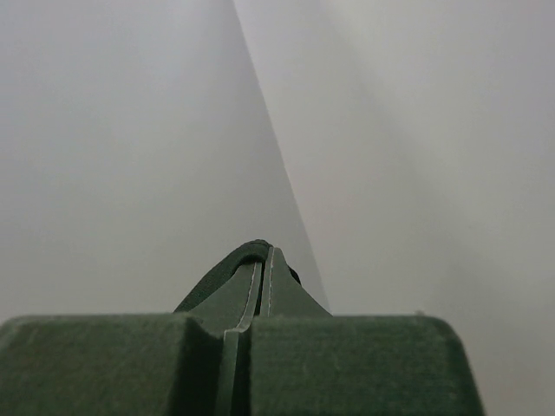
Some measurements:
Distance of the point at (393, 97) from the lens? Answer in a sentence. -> It's 394 millimetres away.
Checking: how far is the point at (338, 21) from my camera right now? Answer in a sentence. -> I'd estimate 423 millimetres.
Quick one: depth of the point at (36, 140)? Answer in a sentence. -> I'd estimate 527 millimetres.
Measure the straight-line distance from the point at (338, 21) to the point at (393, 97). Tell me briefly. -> ~124 millimetres
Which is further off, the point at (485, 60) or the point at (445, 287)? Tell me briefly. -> The point at (445, 287), I'd say.
